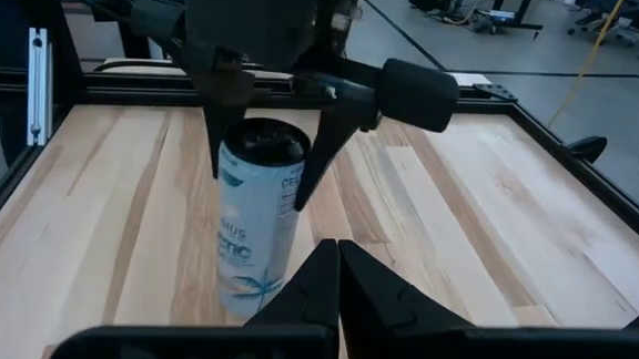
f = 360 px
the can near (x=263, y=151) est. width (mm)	50
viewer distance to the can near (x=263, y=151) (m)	0.21
